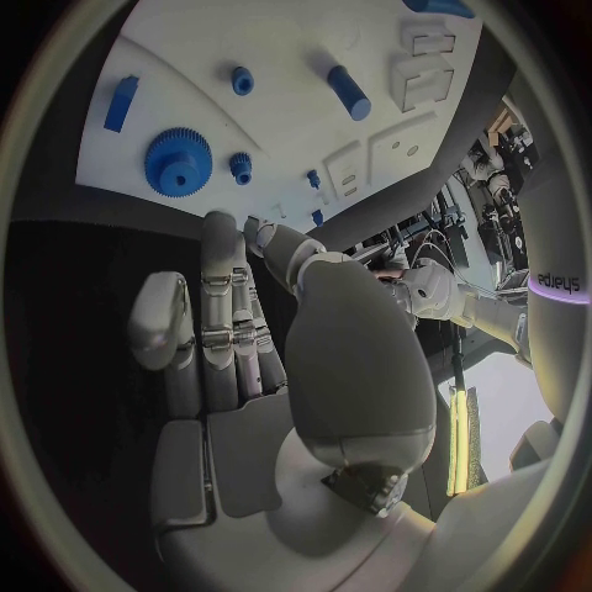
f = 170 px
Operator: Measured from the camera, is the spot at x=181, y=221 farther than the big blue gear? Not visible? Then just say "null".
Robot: Yes
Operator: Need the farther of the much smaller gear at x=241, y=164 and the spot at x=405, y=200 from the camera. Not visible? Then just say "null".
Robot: the spot at x=405, y=200
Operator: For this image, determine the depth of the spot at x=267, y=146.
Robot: It's 13.8 cm away.
